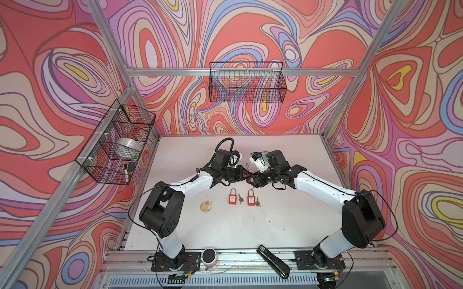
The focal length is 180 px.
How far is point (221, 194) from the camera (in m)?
0.943
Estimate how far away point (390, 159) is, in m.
0.758
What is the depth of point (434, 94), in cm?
59.3
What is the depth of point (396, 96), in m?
0.738
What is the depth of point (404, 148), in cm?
69.1
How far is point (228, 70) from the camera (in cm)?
90.6
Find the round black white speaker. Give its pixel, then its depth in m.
(209, 255), 0.713 m
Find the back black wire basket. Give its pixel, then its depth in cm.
(248, 82), 99.8 cm
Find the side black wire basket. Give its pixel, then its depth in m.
(113, 153), 0.733 m
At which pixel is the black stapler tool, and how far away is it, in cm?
(282, 270), 67.5 cm
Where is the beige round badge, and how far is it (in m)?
(205, 206), 0.899 m
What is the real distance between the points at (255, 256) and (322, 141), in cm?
88.7
